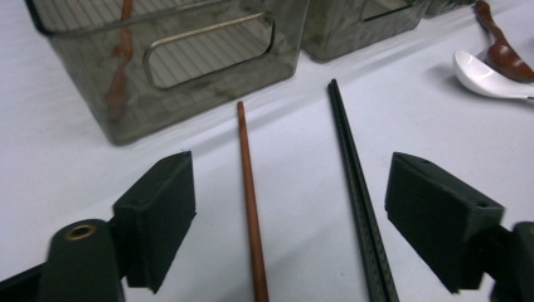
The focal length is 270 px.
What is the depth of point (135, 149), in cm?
17.5
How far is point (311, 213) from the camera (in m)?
0.160
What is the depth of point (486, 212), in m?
0.063
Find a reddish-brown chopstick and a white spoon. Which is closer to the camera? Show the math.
Reddish-brown chopstick: at (255, 237), depth ~ 14.8 cm
White spoon: at (479, 78), depth ~ 22.7 cm
Compare the depths: 14.8 < 22.7
Answer: reddish-brown chopstick
